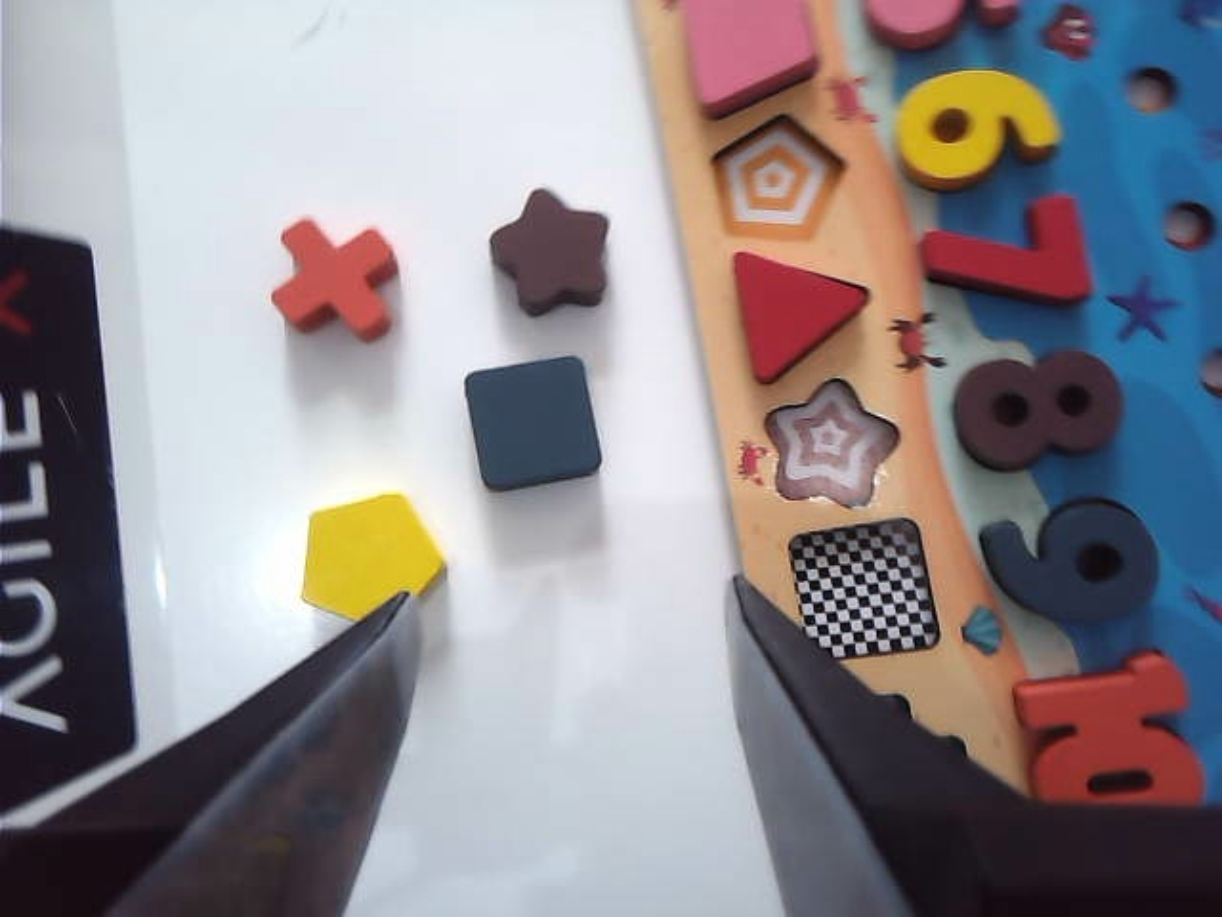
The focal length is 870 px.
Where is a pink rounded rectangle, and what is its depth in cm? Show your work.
Position in the image: (753, 48)
Endpoints: (690, 60), (816, 41)
Span in pixels = sqrt((816 - 690)^2 + (60 - 41)^2) = 127 px
Actual span: about 3.6 cm
Depth = focal length * actual span / span in pixels = 870 * 3.6 / 127 = 24.7 cm
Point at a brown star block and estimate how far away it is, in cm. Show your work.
Position in the image: (548, 249)
Endpoints: (545, 312), (552, 196)
Span in pixels = sqrt((552 - 545)^2 + (312 - 196)^2) = 116 px
Actual span: about 3.3 cm
Depth = focal length * actual span / span in pixels = 870 * 3.3 / 116 = 24.8 cm
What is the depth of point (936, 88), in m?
0.24
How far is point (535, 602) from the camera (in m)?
0.25
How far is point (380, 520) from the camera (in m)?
0.19
